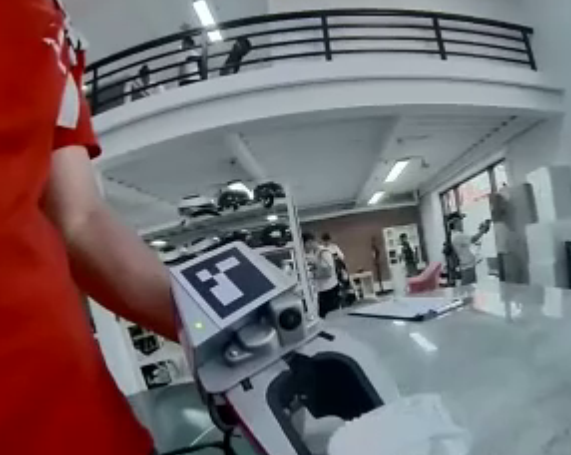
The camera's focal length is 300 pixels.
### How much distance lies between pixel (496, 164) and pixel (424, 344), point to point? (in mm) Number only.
4459

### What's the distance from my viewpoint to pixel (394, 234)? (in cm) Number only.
457.9

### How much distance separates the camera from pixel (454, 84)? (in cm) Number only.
239.4

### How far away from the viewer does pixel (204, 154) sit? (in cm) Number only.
359.8

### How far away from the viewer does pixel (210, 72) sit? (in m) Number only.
3.046

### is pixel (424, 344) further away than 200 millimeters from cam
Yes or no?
yes

